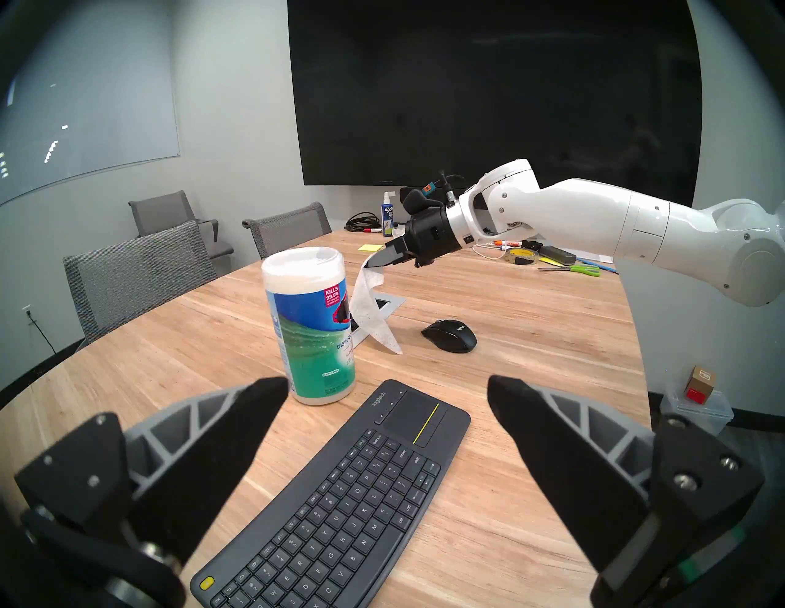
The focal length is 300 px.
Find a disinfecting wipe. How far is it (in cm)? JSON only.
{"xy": [306, 277], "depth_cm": 34.6}
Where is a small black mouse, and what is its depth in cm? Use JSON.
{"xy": [451, 334], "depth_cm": 53.5}
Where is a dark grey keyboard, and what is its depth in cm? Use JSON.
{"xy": [336, 541], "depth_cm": 25.2}
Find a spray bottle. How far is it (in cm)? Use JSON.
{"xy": [385, 205], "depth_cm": 126.6}
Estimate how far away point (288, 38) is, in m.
1.219
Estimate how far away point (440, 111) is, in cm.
108.9
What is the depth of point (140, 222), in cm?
190.0
